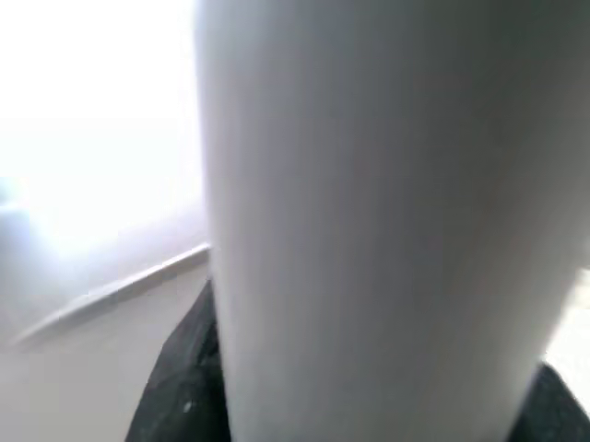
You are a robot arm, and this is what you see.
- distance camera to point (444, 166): 37 mm
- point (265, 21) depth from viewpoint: 37 mm
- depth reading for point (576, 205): 43 mm
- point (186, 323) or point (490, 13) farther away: Point (186, 323)
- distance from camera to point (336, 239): 42 mm
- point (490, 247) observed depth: 41 mm
